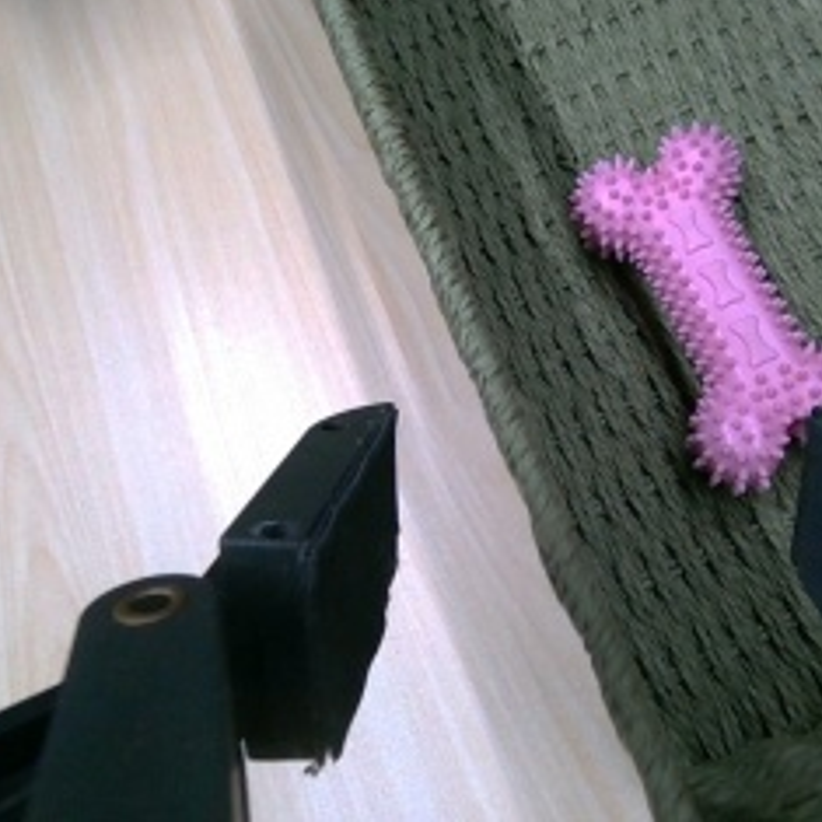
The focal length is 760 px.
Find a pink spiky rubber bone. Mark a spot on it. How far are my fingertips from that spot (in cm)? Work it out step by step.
Where the fingertips would meet: pixel (583, 446), depth: about 11.2 cm
Pink spiky rubber bone: pixel (655, 218), depth: about 24.1 cm
Ahead = object depth - fingertip depth = 24.1 - 11.2 = 12.9 cm
Right of the fingertips: about 3.3 cm
Down from the fingertips: about -6.5 cm
Distance = sqrt(ahead^2 + right^2 + down^2) = sqrt(12.9^2 + 3.3^2 + (-6.5)^2) = 14.8 cm
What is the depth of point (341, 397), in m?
0.272
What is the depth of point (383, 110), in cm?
15.7
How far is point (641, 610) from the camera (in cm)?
23.5
